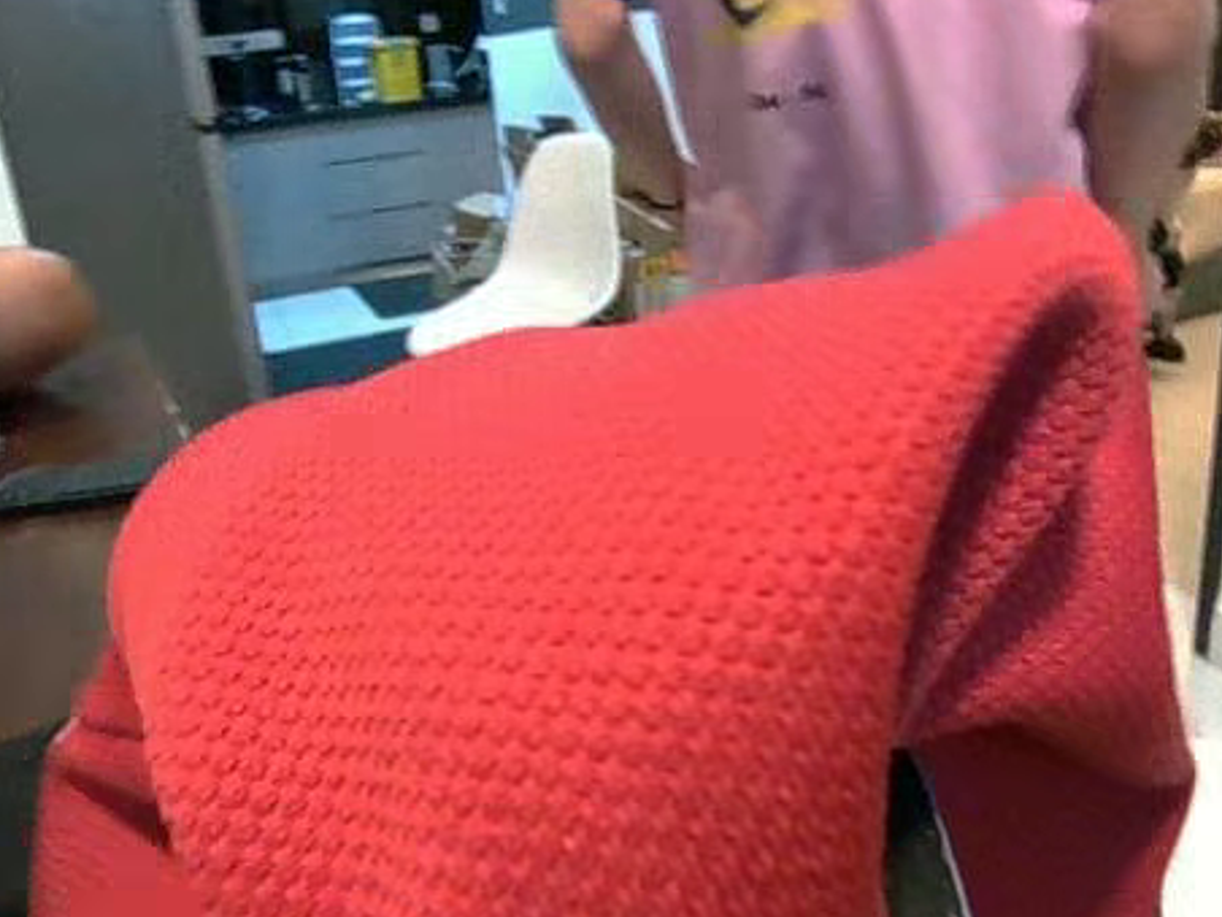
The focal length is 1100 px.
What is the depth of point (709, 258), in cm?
95.0
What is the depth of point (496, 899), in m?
0.061
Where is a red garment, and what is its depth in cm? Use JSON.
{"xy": [617, 685], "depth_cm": 6.1}
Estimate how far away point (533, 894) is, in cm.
6.0
